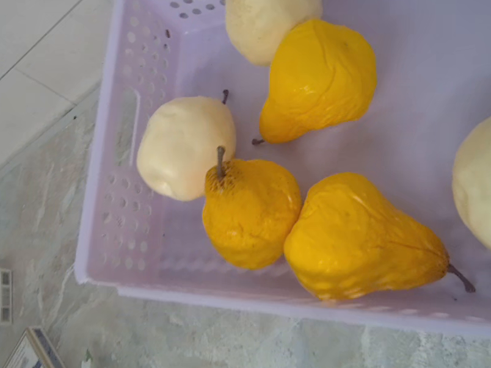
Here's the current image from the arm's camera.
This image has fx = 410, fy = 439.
The yellow pear at pixel column 325, row 60 measures 2.6 inches across.
In camera coordinates, the yellow pear at pixel column 325, row 60 has a depth of 10.0 inches.
